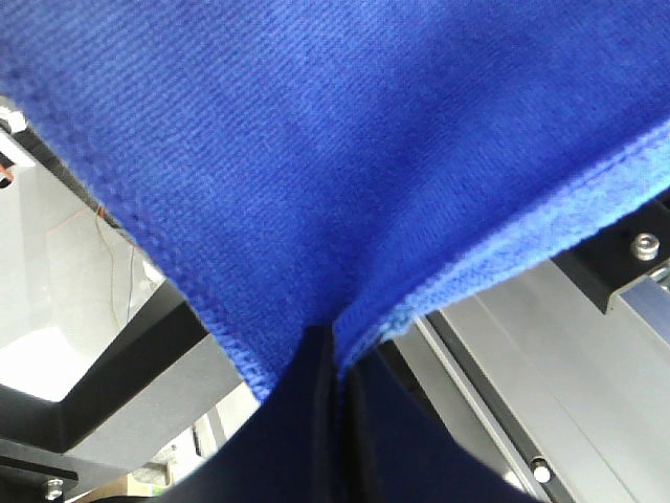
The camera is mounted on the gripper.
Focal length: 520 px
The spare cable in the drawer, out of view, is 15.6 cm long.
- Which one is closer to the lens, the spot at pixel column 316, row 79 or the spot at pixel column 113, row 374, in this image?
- Out of the spot at pixel column 316, row 79 and the spot at pixel column 113, row 374, closest to the camera is the spot at pixel column 316, row 79.
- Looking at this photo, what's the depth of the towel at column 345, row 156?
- The distance from the camera to the towel at column 345, row 156 comes out to 4.9 inches.
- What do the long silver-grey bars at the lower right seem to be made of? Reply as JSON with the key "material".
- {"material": "metal"}
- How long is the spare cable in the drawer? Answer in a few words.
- 15.6 cm
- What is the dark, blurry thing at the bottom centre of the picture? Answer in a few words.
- The gripper's fingers
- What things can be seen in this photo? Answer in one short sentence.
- A blue cloth, dark gripper fingers, black and silver metal bars, and some screws or bolts are in view.
